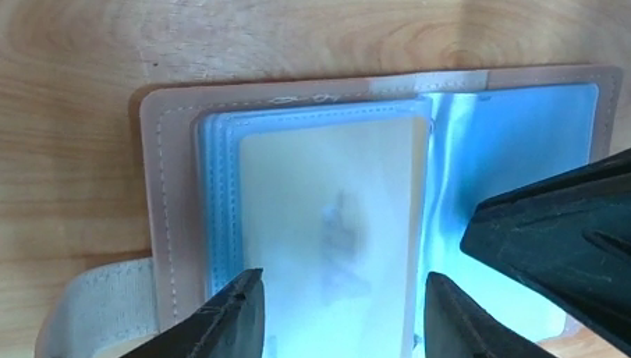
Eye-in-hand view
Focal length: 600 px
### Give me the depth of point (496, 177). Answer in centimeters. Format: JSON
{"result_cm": 19.4}

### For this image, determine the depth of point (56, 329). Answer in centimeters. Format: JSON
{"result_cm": 13.9}

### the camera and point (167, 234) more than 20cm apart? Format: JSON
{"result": false}

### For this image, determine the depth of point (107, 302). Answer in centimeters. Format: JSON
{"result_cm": 15.0}

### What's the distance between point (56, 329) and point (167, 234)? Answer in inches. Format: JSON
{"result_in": 1.3}

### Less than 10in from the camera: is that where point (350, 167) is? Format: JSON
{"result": true}

